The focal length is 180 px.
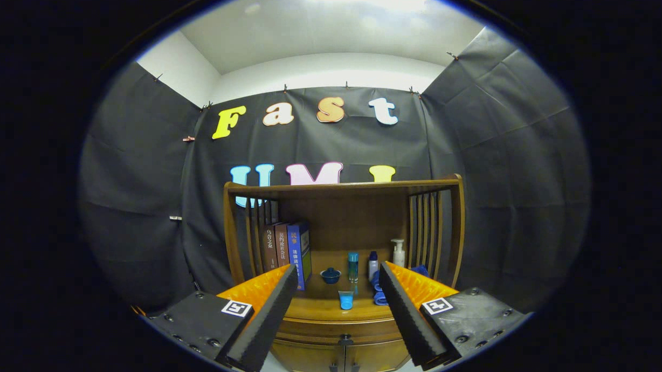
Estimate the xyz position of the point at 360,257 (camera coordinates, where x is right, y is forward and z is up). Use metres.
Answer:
(0.121, 0.660, -0.334)

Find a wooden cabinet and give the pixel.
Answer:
(338, 326)

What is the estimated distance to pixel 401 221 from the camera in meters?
0.666

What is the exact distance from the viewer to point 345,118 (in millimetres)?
1137

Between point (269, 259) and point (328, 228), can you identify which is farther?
point (328, 228)

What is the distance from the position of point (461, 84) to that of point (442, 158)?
67.8cm

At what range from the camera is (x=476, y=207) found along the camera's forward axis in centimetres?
73.2

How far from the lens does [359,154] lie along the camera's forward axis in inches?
42.35

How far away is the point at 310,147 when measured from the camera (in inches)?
42.95

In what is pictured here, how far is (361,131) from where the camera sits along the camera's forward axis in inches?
43.79

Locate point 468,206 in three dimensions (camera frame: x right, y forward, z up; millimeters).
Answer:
(801, 798, -125)

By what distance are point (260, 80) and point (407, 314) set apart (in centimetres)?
191.2

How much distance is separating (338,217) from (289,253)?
26.7cm

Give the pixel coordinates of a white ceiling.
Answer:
(322, 30)

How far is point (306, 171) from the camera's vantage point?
1.061 m

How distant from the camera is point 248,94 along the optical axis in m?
1.257

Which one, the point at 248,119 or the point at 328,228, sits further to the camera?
the point at 248,119

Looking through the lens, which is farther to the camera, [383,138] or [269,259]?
[383,138]

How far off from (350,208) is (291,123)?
823 millimetres
